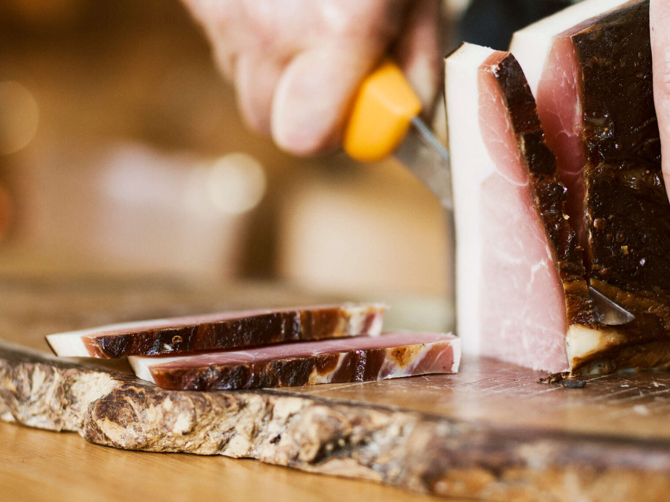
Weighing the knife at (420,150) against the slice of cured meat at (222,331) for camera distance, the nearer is the slice of cured meat.
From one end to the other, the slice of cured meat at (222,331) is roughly 3.1in.
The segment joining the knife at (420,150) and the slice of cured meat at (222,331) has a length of 3.8in.
